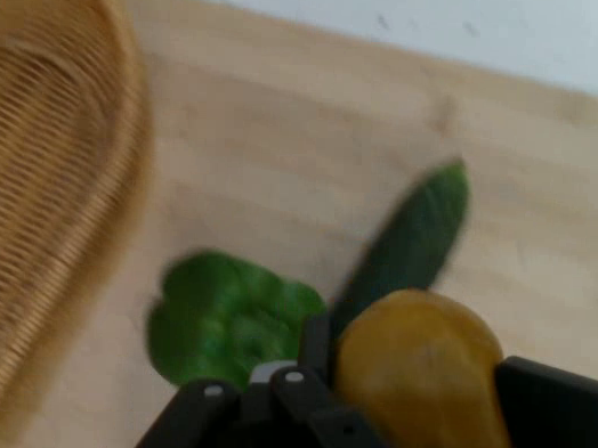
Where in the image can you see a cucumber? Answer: (411,235)
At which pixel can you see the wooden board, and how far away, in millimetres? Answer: (292,127), 414 mm
